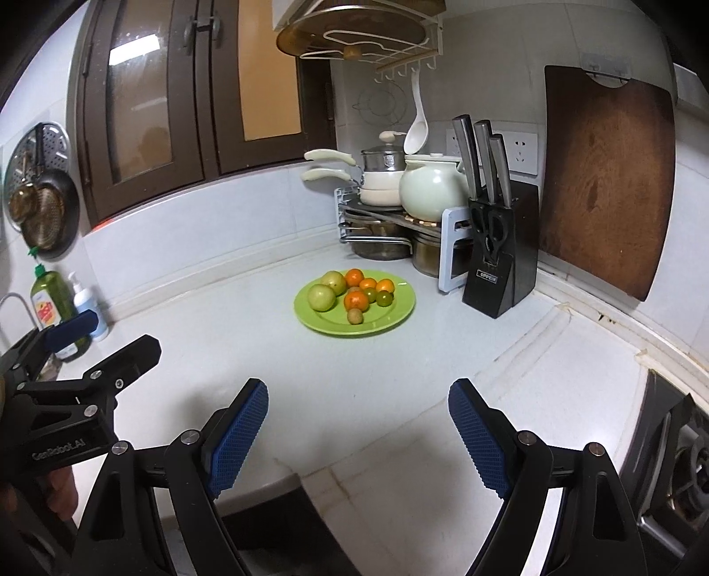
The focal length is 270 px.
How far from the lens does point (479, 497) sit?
7.77 inches

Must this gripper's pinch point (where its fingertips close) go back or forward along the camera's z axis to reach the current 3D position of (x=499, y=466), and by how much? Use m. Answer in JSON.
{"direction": "back", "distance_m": 0.065}

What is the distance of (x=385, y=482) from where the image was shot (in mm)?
227

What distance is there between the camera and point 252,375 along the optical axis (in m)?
0.37

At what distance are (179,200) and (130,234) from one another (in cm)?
15.5

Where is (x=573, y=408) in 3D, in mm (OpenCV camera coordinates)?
(284, 137, 258)

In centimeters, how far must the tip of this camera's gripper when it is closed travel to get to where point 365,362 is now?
25.4

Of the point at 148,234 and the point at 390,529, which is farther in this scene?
the point at 148,234

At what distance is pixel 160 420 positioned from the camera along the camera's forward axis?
0.28 metres

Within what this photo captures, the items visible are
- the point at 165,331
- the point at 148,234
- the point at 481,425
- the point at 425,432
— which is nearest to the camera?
the point at 481,425

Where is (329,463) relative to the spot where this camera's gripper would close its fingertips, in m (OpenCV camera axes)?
(-0.032, 0.129, 0.120)

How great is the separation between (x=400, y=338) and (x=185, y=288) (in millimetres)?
553

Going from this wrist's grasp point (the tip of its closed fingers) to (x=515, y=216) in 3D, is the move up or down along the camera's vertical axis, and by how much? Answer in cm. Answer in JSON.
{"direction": "up", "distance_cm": 16.5}

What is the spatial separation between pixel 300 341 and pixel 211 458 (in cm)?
36.6

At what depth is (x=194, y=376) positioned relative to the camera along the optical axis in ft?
1.19

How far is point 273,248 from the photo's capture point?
0.70m

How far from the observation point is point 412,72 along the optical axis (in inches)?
17.37

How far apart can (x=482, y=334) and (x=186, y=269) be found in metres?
0.69

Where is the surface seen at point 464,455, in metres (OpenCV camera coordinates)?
(0.112, 0.160, 0.242)

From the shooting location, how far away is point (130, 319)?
1.691ft

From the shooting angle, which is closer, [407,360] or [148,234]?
[407,360]

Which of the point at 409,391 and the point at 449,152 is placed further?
the point at 449,152

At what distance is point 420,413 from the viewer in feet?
0.98

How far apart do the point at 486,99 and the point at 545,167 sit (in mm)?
213

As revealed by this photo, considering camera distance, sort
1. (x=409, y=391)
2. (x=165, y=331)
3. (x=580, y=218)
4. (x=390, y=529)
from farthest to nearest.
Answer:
(x=165, y=331) → (x=580, y=218) → (x=409, y=391) → (x=390, y=529)

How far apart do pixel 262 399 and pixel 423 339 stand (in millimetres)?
338

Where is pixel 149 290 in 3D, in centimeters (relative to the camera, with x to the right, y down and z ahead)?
(-53.8, -3.7, 55.4)
